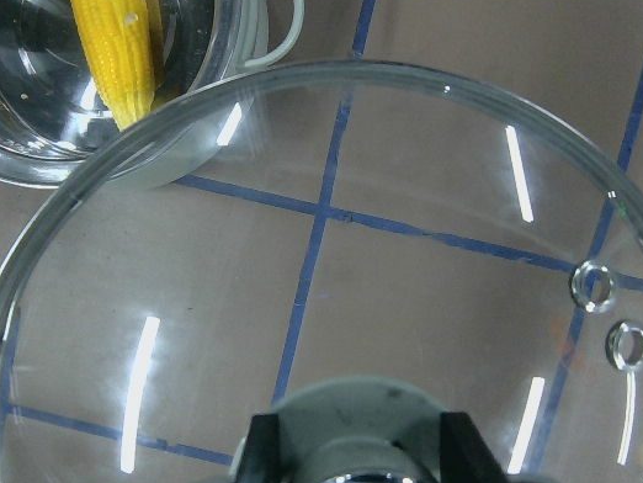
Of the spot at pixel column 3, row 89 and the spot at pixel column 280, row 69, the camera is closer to the spot at pixel column 280, row 69.
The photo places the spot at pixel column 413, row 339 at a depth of 498mm.
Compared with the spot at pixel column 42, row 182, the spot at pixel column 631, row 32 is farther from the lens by 106mm.
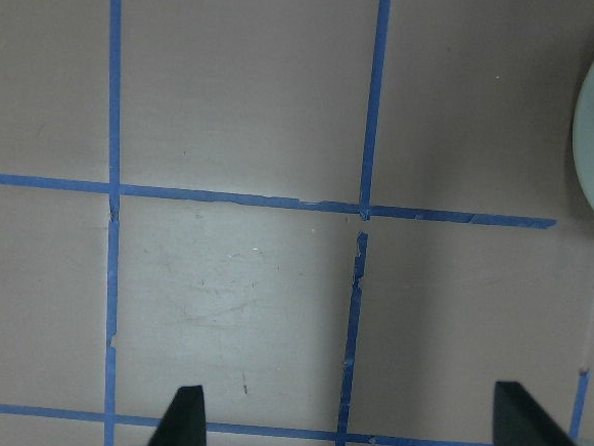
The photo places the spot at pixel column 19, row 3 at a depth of 432mm.
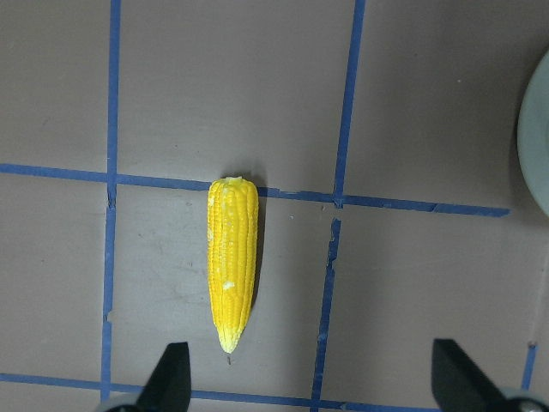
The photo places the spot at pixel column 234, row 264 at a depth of 393mm.
